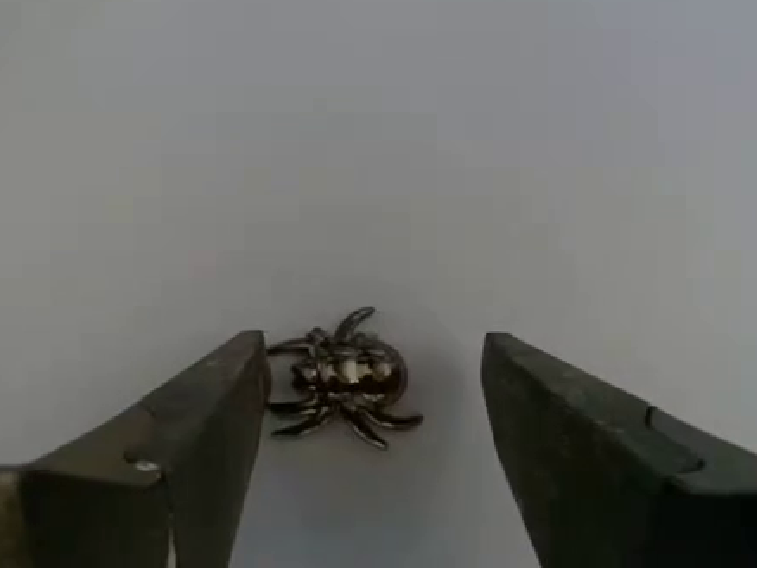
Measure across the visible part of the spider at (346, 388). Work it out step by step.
Actual size ≈ 2.4 cm
Edge pixels: (284, 415), (405, 364)
Size in pixels = √((405 − 284)² + (415 − 364)²) = 131 px
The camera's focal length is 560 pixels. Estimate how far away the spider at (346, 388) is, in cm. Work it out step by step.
Distance = focal length × actual size / size in pixels = 560 × 2.4 / 131 = 10.3 cm
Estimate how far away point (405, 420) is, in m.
0.100
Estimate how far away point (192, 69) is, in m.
0.115
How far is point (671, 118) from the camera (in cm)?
12.6
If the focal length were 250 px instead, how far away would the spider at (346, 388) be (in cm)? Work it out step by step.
Distance = focal length × actual size / size in pixels = 250 × 2.4 / 131 = 4.6 cm
